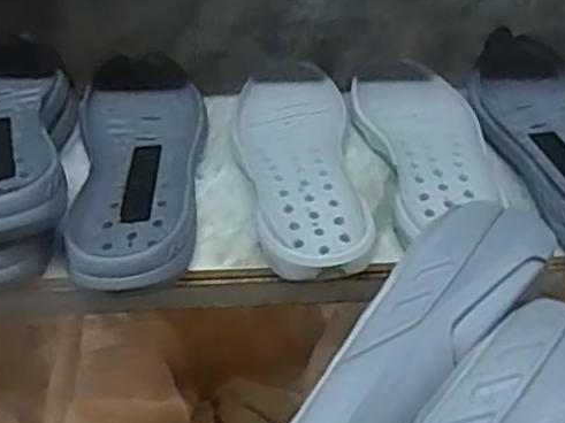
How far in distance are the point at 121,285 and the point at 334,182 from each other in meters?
0.190

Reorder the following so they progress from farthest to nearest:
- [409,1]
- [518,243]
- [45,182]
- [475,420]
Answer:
1. [409,1]
2. [45,182]
3. [518,243]
4. [475,420]

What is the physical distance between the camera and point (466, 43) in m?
0.870

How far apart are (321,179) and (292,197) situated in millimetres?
30

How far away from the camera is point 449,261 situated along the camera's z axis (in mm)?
260

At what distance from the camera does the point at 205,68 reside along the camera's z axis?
0.833 metres

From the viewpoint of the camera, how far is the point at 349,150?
668mm

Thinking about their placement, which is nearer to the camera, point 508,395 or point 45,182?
point 508,395

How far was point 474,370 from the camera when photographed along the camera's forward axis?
22.7cm

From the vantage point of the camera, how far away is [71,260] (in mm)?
528

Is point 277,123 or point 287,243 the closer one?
point 287,243

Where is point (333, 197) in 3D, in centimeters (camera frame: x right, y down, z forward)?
(4.0, -1.2, 59.6)

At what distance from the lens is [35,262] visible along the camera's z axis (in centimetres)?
55.2

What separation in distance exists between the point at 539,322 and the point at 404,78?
1.737 feet

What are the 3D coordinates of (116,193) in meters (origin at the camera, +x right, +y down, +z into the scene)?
(-0.135, -0.015, 0.620)

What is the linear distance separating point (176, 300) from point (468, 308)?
0.362 meters

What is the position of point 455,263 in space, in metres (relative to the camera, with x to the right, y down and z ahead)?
(0.059, 0.018, 0.259)

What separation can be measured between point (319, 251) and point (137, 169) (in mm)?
197

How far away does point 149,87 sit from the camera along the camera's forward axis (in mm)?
744

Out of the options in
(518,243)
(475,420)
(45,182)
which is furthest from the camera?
(45,182)

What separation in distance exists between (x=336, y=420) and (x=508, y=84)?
56.7 centimetres

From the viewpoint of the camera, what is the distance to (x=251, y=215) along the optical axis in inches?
23.92

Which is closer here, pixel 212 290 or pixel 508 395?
pixel 508 395
